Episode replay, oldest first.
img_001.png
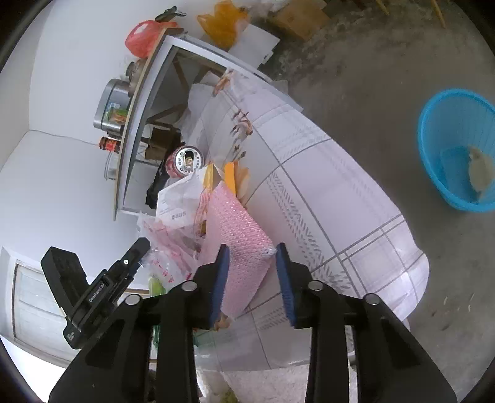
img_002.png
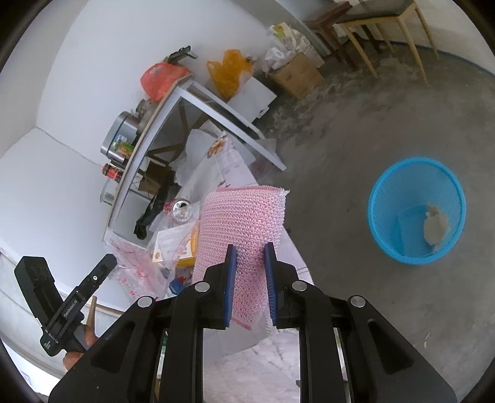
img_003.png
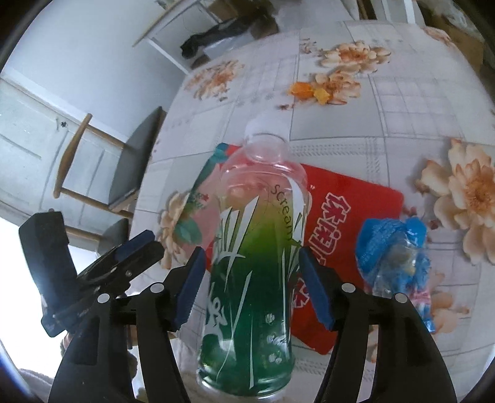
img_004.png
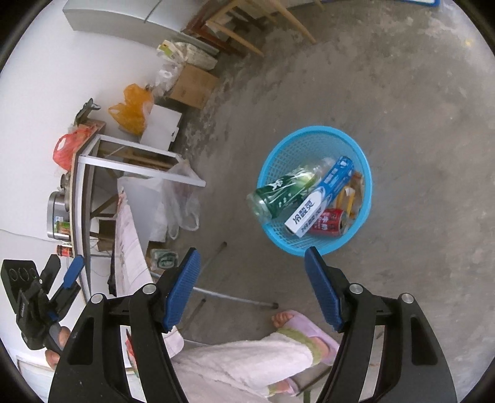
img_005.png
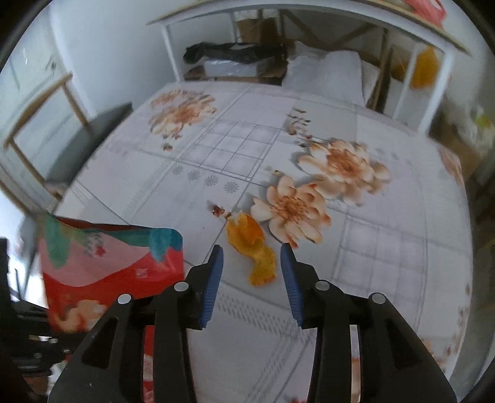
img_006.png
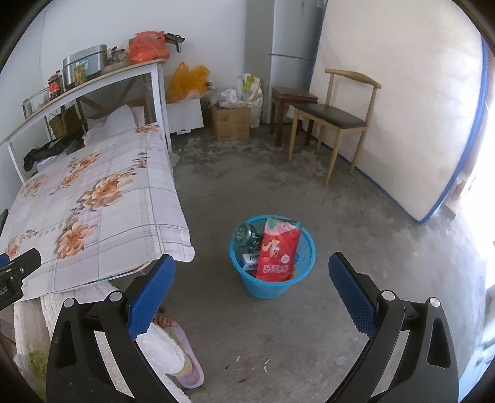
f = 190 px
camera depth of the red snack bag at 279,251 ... 557 mm.
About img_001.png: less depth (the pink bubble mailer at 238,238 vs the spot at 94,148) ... The pink bubble mailer at 238,238.
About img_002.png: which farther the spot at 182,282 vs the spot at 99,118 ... The spot at 99,118.
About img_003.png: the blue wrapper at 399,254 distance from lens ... 75 mm.
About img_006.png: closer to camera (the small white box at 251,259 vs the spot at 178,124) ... The small white box at 251,259.
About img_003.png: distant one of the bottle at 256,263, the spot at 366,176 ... The spot at 366,176.
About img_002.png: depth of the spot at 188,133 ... 1612 mm.
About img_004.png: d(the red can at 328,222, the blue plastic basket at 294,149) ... 177 mm.
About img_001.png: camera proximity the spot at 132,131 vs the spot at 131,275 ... The spot at 131,275.
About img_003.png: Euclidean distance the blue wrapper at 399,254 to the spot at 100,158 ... 1654 mm.
